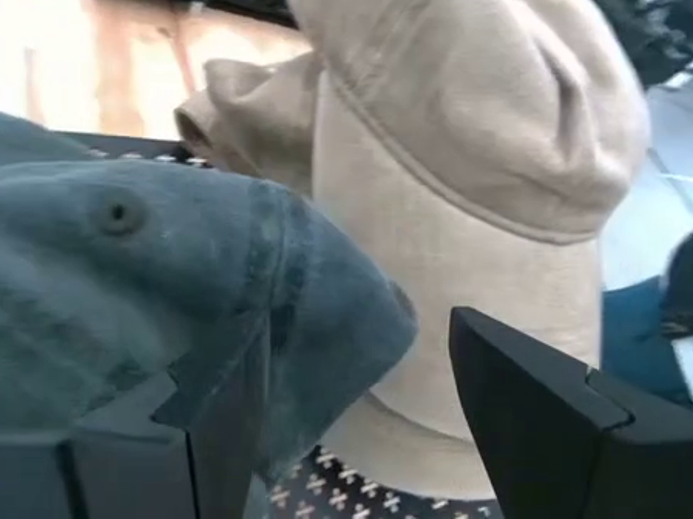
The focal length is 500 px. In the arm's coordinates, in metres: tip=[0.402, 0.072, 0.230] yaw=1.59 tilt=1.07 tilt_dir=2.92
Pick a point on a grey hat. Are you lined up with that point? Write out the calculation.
Grey hat: at (34, 264)
Going straight down, the gripper lands at: (325, 371)
Offset right in the image ≈ -0.072 m
Offset up in the image ≈ 0.015 m
Image right, in the arm's axes = (cos(yaw), sin(yaw)) = (cos(1.59), sin(1.59)) = (-0.019, 1.000)
Image up, in the arm's axes = (-sin(yaw), cos(yaw)) = (-1.000, -0.019)
Move = offset right * image right + offset up * image up = -0.072 * (-0.019, 1.000) + 0.015 * (-1.000, -0.019) = (-0.014, -0.072) m
Goal = tip + move = (0.402, 0.072) + (-0.014, -0.072) = (0.388, 0.000) m
Length of the move = sqrt((-0.014)^2 + (-0.072)^2) = 0.073 m
Lined up (within 0.02 m)? 0.073 >= 0.02, so no
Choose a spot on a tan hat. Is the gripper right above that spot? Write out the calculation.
Tan hat: at (477, 125)
Going straight down, the gripper lands at: (325, 371)
Offset right in the image ≈ 0.036 m
Offset up in the image ≈ 0.074 m
Image right, in the arm's axes = (cos(yaw), sin(yaw)) = (cos(1.59), sin(1.59)) = (-0.019, 1.000)
Image up, in the arm's axes = (-sin(yaw), cos(yaw)) = (-1.000, -0.019)
Move = offset right * image right + offset up * image up = 0.036 * (-0.019, 1.000) + 0.074 * (-1.000, -0.019) = (-0.075, 0.035) m
Goal = tip + move = (0.402, 0.072) + (-0.075, 0.035) = (0.327, 0.107) m
Length of the move = sqrt((-0.075)^2 + 0.035^2) = 0.083 m
Lined up (within 0.02 m)? 0.083 >= 0.02, so no
